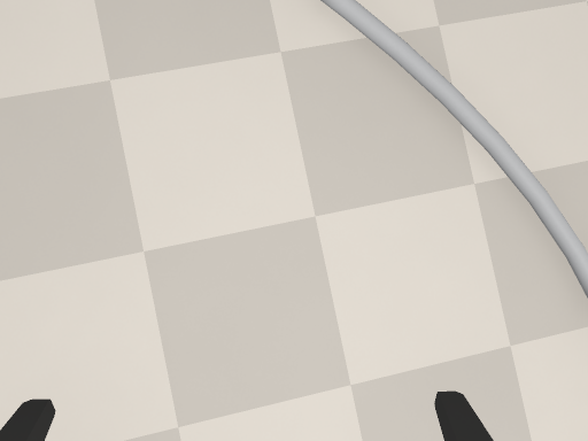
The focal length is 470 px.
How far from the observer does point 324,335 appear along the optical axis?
14.7 centimetres

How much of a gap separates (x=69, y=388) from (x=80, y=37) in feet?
0.353

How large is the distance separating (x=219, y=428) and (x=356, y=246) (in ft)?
0.231

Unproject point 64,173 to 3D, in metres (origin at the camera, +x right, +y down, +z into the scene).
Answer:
(-0.070, -0.014, 0.142)

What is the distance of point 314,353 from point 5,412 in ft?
0.305

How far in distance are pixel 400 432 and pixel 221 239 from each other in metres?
0.083

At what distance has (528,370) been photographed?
15.3cm

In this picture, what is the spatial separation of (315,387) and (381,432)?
2.6 centimetres

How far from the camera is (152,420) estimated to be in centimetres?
14.1

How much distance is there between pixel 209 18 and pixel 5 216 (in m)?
0.088

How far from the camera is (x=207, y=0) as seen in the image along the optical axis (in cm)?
15.0

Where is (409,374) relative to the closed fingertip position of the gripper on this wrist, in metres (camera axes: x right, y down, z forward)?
(0.050, 0.001, 0.025)

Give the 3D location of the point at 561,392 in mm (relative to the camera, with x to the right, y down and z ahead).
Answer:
(88, 57, 154)

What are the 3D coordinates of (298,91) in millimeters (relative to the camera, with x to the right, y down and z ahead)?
(1, -42, 151)

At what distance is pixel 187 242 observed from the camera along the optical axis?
5.70 inches

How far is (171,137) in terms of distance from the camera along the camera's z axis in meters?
0.146

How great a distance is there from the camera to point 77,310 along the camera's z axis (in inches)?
5.54

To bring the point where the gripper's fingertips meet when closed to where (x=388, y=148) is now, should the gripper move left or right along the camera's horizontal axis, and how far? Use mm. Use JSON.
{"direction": "right", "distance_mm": 44}

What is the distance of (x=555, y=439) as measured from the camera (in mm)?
152

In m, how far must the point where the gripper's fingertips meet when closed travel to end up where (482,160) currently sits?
0.107

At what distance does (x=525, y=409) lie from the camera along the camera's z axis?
0.152 meters
